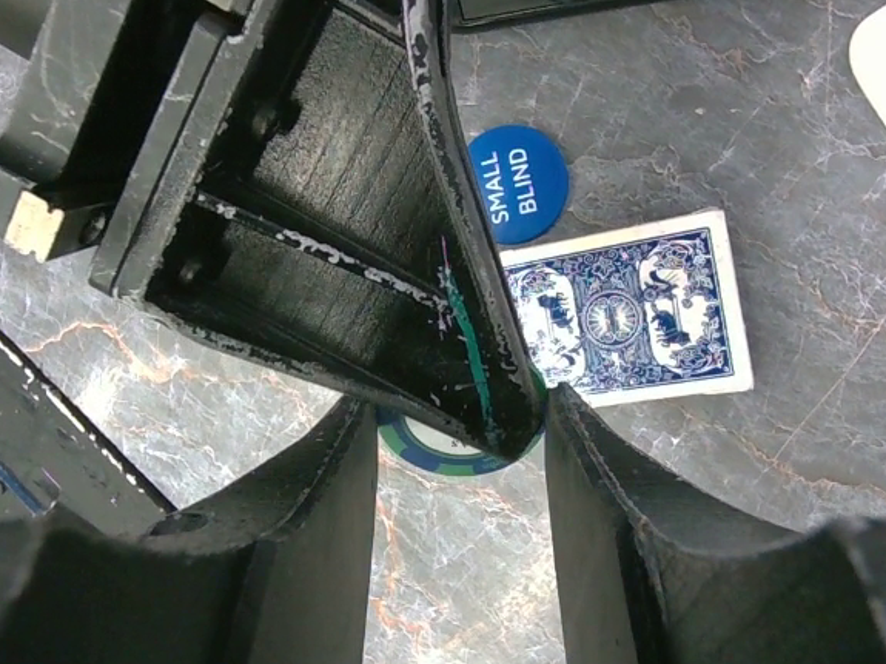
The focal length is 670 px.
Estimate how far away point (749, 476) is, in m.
0.26
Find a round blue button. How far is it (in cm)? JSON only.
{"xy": [516, 162], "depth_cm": 27.3}
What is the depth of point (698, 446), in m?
0.26
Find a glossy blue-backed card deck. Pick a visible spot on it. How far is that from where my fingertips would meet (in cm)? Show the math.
Where the fingertips would meet: at (464, 394), depth ≈ 15.0 cm
Glossy blue-backed card deck: at (621, 293), depth ≈ 25.0 cm
Forward = object depth - fingertip depth = 25.0 - 15.0 = 10.0 cm
Right of the fingertips ≈ 5.8 cm
Down from the fingertips ≈ -2.7 cm
Straight-line distance = √(forward² + right² + down²) = √(10.0² + 5.8² + (-2.7)²) = 11.9 cm
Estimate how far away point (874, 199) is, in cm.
23.9
